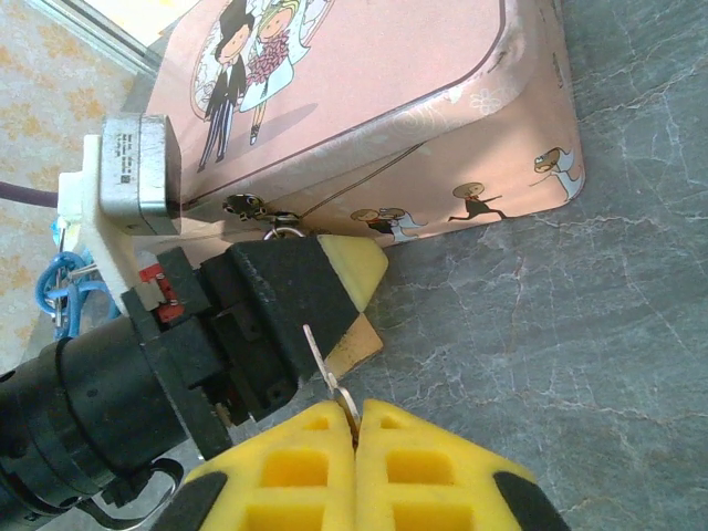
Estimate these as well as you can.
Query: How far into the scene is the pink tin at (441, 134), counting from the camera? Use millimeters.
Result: 134 millimeters.
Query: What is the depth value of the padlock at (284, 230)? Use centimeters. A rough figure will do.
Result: 19 centimeters.
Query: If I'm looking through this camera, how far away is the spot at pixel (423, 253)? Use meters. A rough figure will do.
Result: 0.21 meters.
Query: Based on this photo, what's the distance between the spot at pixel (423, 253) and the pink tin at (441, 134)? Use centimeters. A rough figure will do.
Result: 9 centimeters.
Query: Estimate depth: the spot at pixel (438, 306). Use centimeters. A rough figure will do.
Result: 20 centimeters.
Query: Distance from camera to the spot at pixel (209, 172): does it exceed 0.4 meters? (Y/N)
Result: N.
